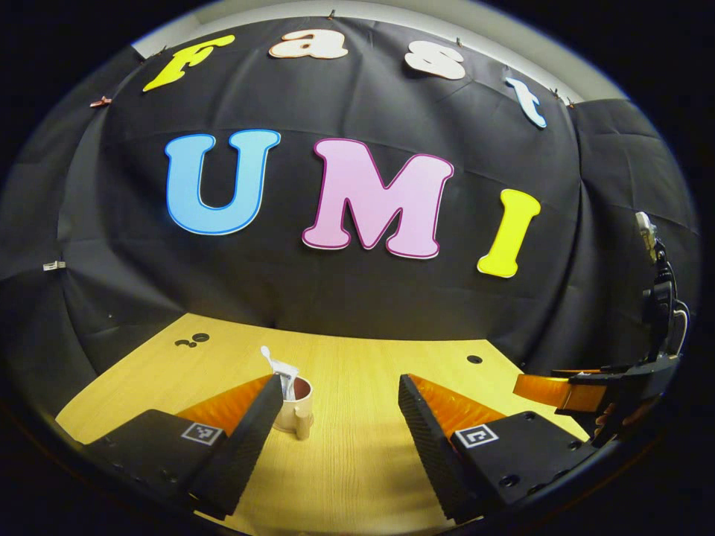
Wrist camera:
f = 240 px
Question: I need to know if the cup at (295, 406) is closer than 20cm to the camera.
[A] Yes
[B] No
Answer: B

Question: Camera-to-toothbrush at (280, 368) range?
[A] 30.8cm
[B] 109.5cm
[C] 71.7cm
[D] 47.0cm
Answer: A

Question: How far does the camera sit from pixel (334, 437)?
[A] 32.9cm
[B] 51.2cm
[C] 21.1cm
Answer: A

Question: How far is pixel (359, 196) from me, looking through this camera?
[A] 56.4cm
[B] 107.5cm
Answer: A

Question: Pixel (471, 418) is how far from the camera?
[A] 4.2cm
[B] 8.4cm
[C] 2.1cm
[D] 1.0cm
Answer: B

